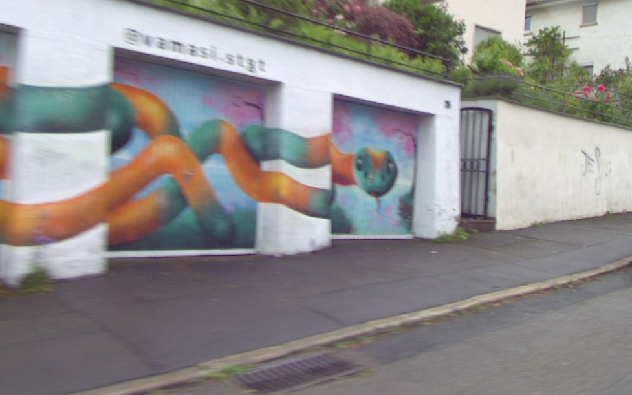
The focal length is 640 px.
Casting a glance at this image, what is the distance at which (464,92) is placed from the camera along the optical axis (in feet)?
41.1

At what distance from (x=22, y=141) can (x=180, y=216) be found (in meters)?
2.17

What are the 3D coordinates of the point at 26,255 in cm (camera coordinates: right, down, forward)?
(-271, 52, 593)

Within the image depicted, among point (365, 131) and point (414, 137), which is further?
point (414, 137)

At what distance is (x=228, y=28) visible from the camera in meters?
7.57

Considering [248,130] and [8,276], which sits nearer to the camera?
[8,276]

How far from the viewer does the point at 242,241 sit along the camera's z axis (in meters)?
8.27

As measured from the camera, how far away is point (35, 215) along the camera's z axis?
5.97 metres

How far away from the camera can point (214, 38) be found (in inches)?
293

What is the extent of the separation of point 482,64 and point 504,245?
15.2ft

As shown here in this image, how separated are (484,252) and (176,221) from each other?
441 cm

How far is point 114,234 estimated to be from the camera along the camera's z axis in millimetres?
7021

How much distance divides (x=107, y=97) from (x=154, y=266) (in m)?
1.78

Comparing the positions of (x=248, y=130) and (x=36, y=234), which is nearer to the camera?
(x=36, y=234)

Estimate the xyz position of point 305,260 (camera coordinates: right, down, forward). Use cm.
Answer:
(-13, 74, 794)

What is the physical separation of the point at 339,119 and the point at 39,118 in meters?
4.47

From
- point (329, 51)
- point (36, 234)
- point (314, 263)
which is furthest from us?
point (329, 51)

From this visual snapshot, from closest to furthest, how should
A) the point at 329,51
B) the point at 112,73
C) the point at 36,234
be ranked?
the point at 36,234 < the point at 112,73 < the point at 329,51

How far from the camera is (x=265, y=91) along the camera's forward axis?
8386 millimetres

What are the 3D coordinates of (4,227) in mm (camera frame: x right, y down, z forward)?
(-3082, 285, 6248)

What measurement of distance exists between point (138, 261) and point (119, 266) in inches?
8.9

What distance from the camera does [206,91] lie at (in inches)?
305

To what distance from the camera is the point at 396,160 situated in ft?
33.8
